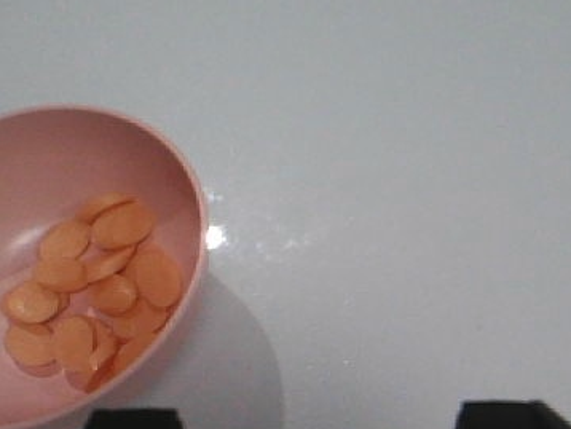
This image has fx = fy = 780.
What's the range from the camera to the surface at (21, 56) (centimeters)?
Maybe 42.6 centimeters.
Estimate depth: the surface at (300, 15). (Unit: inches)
It's 16.5 inches away.
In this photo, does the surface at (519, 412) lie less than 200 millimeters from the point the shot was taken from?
yes
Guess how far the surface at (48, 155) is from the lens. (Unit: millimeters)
It's 330 millimeters away.
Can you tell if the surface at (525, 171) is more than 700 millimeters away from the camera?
no
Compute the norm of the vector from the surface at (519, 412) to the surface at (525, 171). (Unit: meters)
Looks like 0.261 meters.
